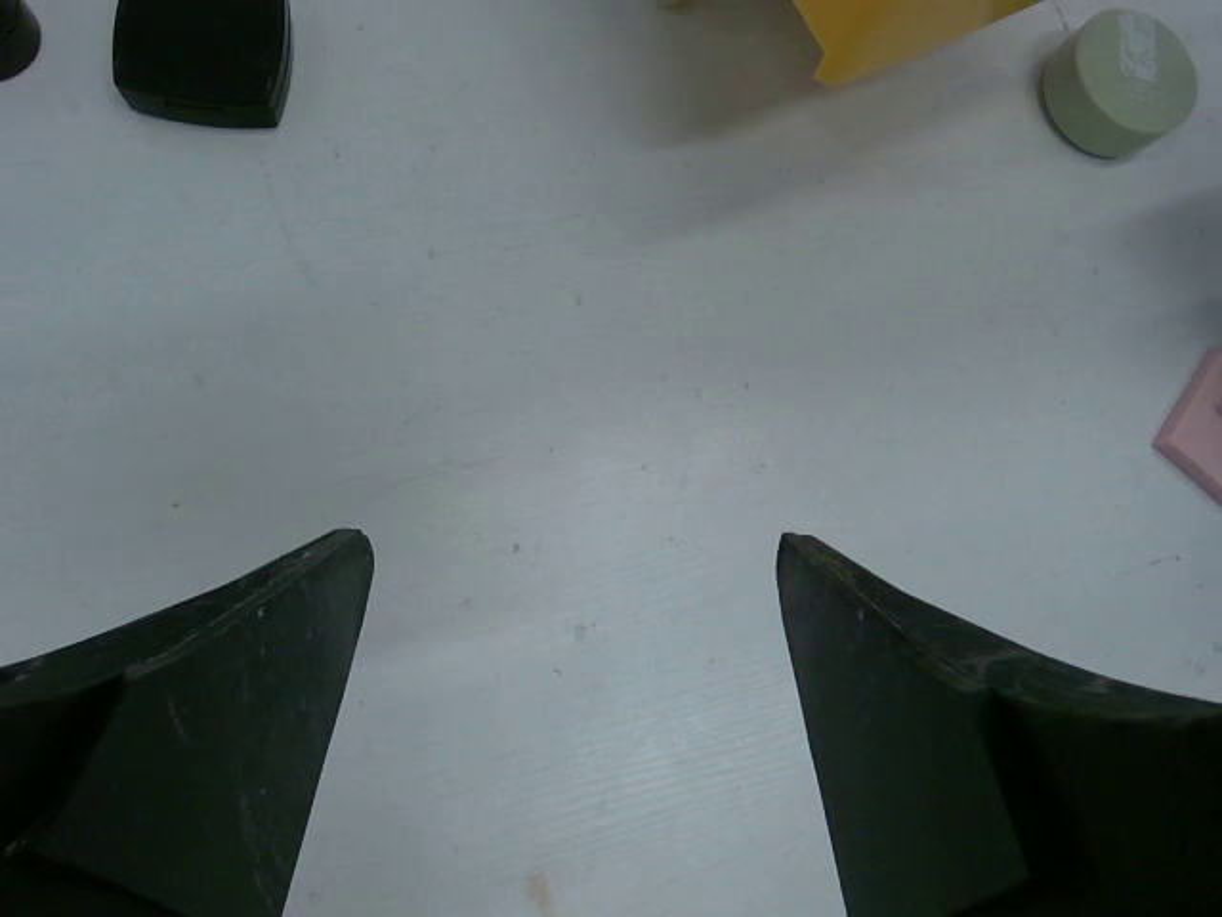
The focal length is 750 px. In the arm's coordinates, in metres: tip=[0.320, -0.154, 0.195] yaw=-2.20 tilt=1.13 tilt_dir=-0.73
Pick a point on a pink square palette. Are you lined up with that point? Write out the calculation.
Pink square palette: at (1190, 438)
Where the gripper would land if lowered vertically: (499, 601)
Offset right in the picture ≈ 0.356 m
Offset up in the picture ≈ 0.090 m
Picture right, in the arm's axes = (cos(yaw), sin(yaw)) = (cos(-2.20), sin(-2.20)) = (-0.589, -0.808)
Picture up, in the arm's axes = (-sin(yaw), cos(yaw)) = (0.808, -0.589)
Move = offset right × picture right + offset up × picture up = 0.356 × (-0.589, -0.808) + 0.090 × (0.808, -0.589) = (-0.137, -0.341) m
Goal = tip + move = (0.320, -0.154) + (-0.137, -0.341) = (0.183, -0.495) m
Length of the move = √((-0.137)² + (-0.341)²) = 0.367 m
Lined up (within 0.02 m)? 0.367 ≥ 0.02, so no
